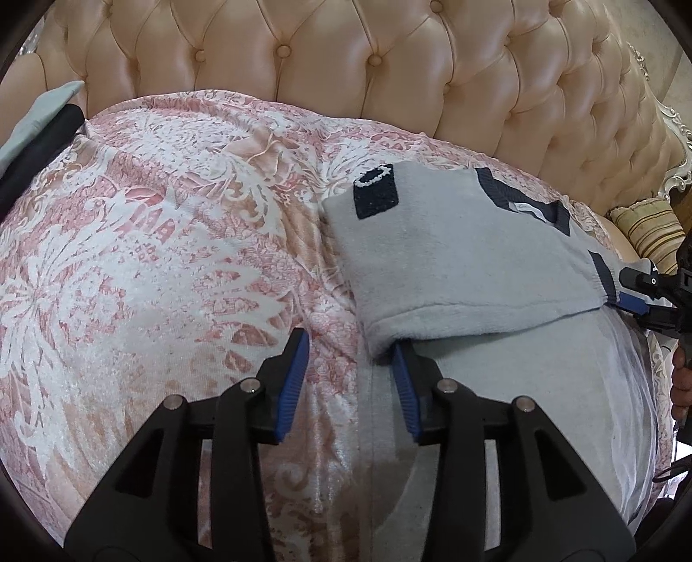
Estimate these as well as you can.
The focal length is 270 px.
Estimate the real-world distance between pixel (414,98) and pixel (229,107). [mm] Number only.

258

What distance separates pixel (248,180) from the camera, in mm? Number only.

170

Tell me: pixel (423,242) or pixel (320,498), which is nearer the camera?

pixel (320,498)

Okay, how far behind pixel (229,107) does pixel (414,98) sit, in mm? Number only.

100

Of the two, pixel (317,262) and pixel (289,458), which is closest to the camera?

pixel (289,458)

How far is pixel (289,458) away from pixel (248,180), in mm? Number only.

169

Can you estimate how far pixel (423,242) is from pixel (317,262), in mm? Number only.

61

